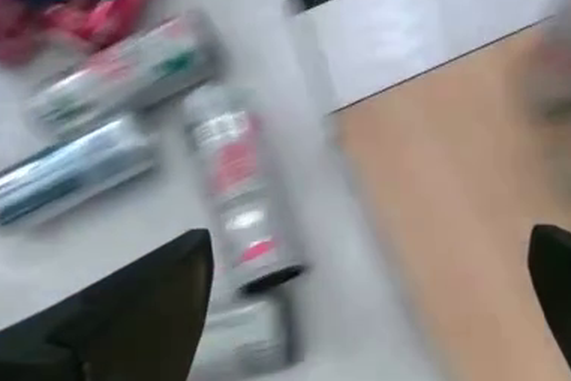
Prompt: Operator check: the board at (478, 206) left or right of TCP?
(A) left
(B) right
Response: B

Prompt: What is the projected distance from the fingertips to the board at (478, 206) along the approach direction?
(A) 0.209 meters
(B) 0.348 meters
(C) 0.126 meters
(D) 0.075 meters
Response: A

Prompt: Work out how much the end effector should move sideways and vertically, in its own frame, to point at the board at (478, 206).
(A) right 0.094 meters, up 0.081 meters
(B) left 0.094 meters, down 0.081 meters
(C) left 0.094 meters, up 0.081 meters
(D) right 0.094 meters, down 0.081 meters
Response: D

